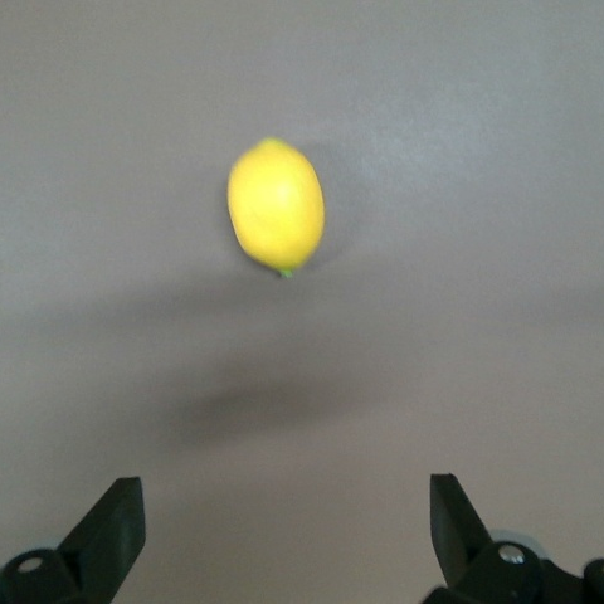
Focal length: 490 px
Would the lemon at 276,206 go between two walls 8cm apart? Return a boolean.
true
